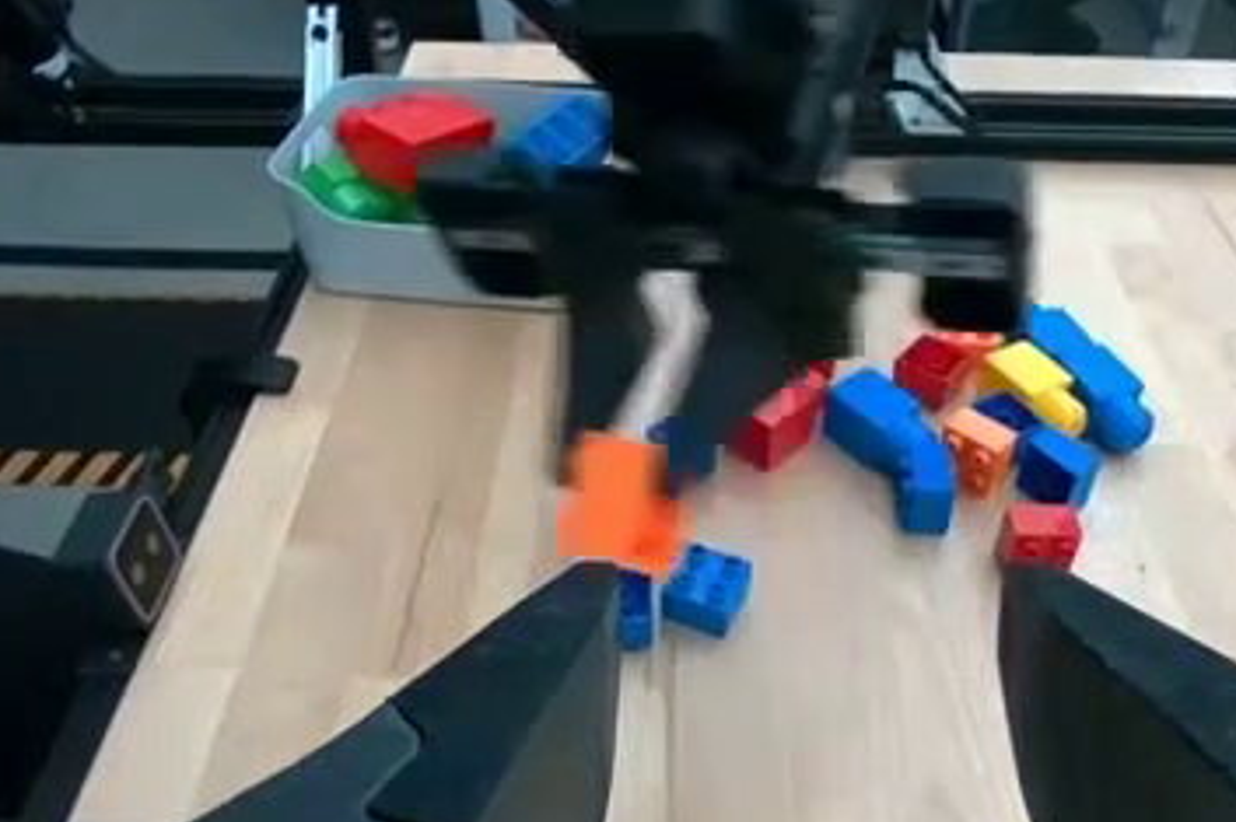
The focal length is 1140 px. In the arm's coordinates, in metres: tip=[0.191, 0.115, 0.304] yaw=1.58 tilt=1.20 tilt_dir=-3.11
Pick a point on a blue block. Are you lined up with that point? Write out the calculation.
Blue block: pixel (709, 589)
Spot straight below the gripper: below the image
Error right in the image ≈ -0.025 m
Error up in the image ≈ 0.250 m
Image right, in the arm's axes = (cos(yaw), sin(yaw)) = (cos(1.58), sin(1.58)) = (-0.009, 1.000)
Image up, in the arm's axes = (-sin(yaw), cos(yaw)) = (-1.000, -0.009)
Move = error right × image right + error up × image up = -0.025 × (-0.009, 1.000) + 0.250 × (-1.000, -0.009) = (-0.250, -0.027) m
New position = tip + move = (0.191, 0.115) + (-0.250, -0.027) = (-0.059, 0.088) m
Length of the move = √((-0.250)² + (-0.027)²) = 0.251 m
Lined up (within 0.02 m)? 0.251 ≥ 0.02, so no
